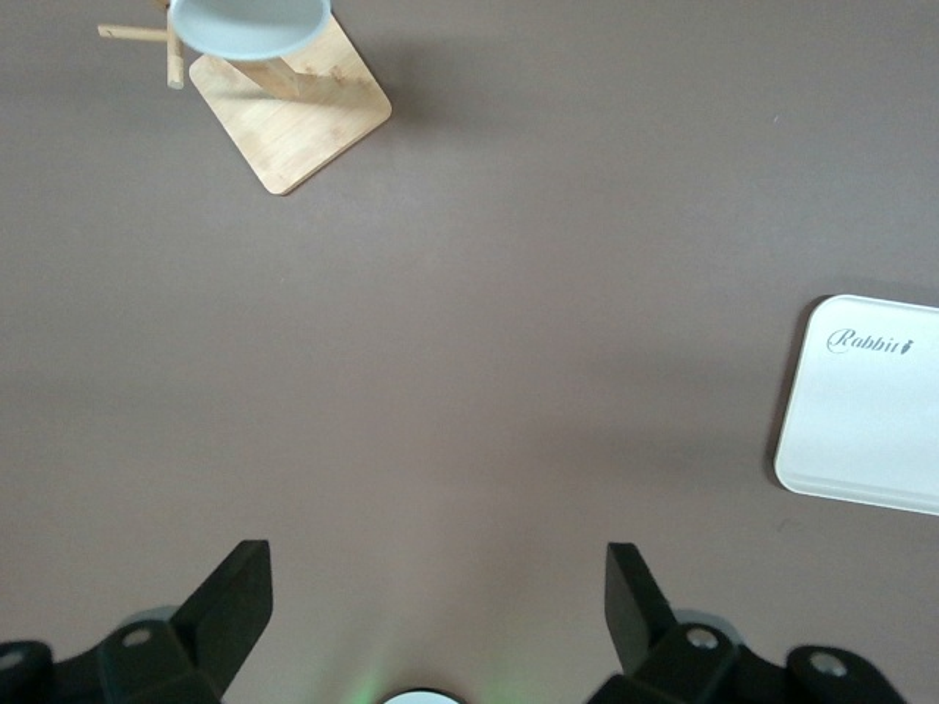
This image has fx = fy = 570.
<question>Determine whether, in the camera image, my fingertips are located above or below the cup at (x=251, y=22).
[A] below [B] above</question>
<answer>A</answer>
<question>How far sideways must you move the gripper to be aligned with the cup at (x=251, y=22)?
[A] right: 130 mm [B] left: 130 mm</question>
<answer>B</answer>
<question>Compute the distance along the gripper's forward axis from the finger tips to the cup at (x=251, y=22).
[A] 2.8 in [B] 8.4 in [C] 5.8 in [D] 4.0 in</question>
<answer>B</answer>
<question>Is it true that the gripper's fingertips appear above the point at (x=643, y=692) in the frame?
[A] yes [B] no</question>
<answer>A</answer>
